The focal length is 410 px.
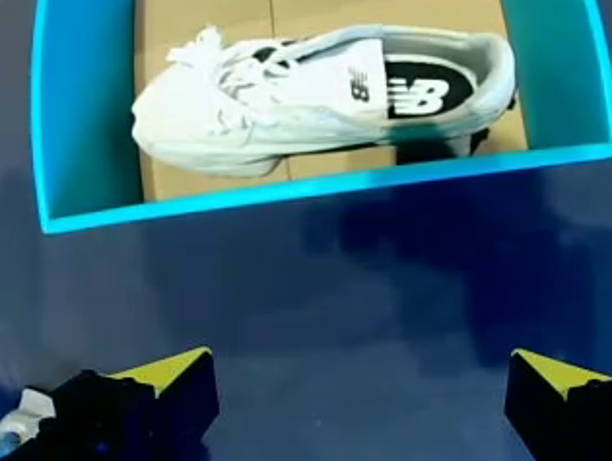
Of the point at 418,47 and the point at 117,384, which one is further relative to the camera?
the point at 418,47

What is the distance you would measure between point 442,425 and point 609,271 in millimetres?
227

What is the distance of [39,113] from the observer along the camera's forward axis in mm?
233

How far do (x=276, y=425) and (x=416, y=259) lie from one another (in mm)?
221

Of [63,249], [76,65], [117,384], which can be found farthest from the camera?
[63,249]

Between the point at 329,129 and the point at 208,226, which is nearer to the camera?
the point at 329,129

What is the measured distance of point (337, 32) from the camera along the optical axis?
0.232 metres

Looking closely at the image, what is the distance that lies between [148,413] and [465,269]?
312mm

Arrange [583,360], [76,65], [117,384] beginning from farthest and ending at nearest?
[583,360], [76,65], [117,384]

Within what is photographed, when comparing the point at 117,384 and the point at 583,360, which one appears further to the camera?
the point at 583,360

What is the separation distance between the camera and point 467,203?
330mm

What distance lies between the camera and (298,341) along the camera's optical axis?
0.371 metres

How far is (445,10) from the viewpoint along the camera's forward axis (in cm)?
30.7

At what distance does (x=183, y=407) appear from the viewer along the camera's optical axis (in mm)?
95

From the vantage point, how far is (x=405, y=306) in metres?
0.351

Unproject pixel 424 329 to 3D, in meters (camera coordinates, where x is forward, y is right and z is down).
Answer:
(0.351, 0.105, 0.091)

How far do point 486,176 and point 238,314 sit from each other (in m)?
0.257

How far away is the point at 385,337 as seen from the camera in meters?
0.358

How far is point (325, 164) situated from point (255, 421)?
0.877ft

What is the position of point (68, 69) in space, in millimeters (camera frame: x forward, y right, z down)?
(261, -188, -119)

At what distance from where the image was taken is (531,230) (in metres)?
0.324

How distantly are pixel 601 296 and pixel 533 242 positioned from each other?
0.331 feet

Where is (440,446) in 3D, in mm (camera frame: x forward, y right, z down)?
(366, 131, 226)
